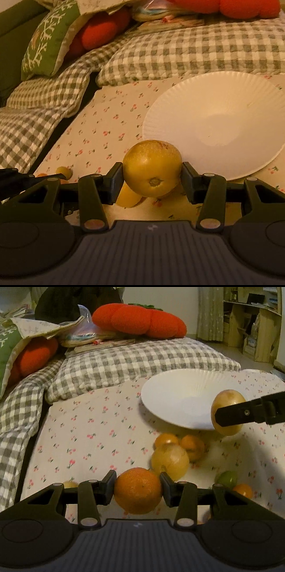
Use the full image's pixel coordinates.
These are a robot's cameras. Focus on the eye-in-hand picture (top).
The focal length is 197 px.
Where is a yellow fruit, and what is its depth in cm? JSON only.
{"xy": [153, 171], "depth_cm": 12.7}
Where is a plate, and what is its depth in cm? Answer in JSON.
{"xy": [217, 124], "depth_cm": 28.8}
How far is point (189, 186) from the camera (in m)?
0.107
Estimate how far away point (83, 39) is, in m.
0.588
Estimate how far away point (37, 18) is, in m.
0.794
